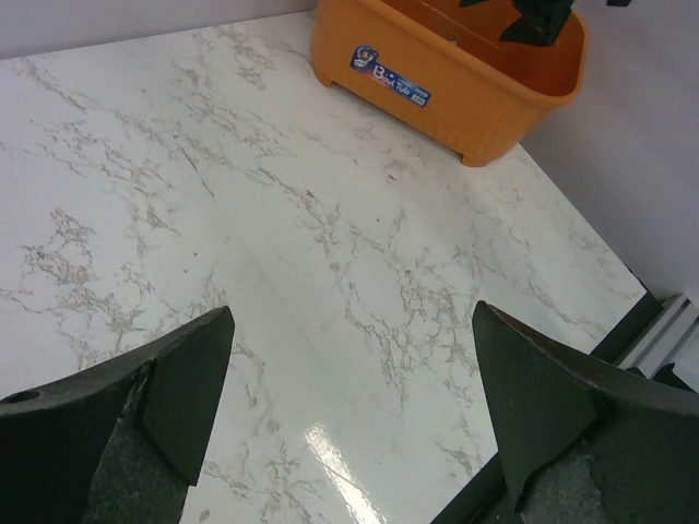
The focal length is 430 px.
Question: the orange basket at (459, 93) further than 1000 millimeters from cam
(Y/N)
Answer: N

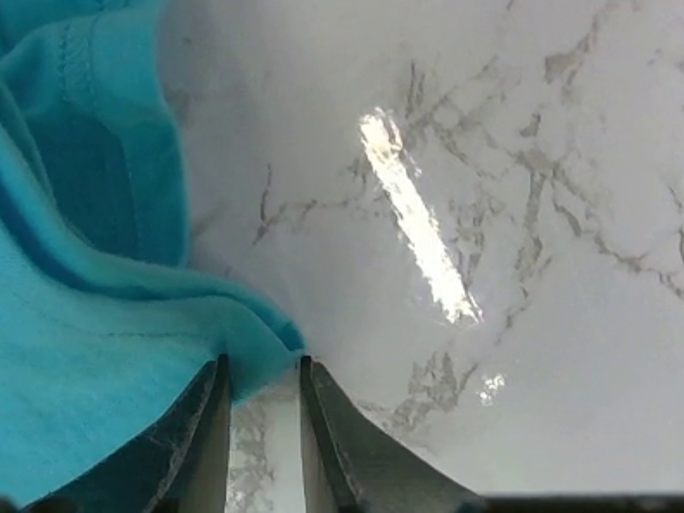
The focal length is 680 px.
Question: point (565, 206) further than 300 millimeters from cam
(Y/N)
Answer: N

